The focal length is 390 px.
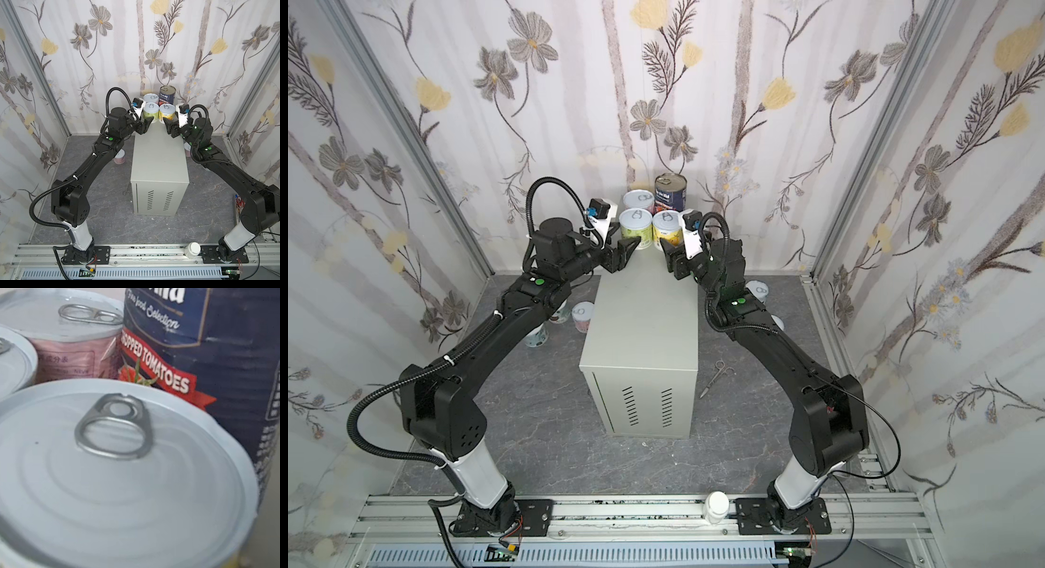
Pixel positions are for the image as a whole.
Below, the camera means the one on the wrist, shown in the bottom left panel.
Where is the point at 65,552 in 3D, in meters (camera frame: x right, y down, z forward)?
(-0.015, 0.022, 0.079)

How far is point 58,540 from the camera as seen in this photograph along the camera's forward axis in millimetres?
81

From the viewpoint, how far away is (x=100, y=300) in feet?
0.66

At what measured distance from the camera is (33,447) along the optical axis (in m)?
0.10

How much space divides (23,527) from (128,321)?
9.2cm

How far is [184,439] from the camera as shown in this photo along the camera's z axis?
0.374 ft

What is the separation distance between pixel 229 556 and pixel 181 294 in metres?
0.07

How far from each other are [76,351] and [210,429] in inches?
2.80

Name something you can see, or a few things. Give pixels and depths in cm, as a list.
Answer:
- yellow can [103, 494]: 9.3 cm

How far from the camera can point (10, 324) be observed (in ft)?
0.54

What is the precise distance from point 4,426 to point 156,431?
0.04m

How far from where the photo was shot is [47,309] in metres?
0.19

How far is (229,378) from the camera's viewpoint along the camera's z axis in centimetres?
13.1

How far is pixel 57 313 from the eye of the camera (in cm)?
18.5

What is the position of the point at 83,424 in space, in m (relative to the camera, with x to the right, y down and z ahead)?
(-0.016, -0.001, 0.111)
